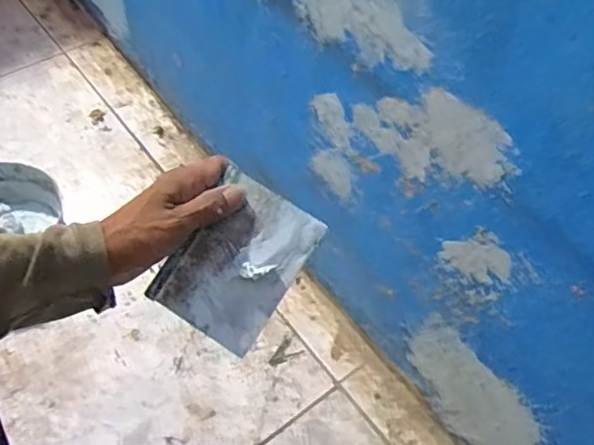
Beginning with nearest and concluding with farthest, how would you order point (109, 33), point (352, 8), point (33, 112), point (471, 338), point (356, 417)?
point (352, 8) < point (471, 338) < point (356, 417) < point (33, 112) < point (109, 33)

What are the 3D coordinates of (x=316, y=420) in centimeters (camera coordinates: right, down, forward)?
(2.5, 25.1, 74.7)

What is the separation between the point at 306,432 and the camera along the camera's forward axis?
73.7 cm

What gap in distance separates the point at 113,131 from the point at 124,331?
383mm

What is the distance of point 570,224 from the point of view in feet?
1.417

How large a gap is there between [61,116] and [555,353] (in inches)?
34.66

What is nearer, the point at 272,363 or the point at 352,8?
the point at 352,8

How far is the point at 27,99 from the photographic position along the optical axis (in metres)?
1.060

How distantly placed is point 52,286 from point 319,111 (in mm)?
340

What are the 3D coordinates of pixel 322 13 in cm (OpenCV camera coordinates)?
(2.4, -19.7, 55.4)

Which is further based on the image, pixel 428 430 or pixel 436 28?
pixel 428 430

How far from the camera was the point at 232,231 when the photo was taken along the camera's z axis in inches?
18.04

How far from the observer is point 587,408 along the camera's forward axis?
20.30 inches

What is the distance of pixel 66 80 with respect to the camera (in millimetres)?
1089

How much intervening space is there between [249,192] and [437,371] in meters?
0.368

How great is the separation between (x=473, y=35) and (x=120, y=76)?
0.838m

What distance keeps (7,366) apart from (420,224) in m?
0.561

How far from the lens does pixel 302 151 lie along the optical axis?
2.334 feet

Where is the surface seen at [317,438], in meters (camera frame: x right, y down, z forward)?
(0.025, 0.269, 0.734)

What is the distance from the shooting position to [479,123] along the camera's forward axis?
18.14 inches

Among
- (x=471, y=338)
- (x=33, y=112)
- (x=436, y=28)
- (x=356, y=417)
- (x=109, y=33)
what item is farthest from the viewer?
(x=109, y=33)

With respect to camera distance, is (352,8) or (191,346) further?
(191,346)

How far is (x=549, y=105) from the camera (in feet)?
1.316
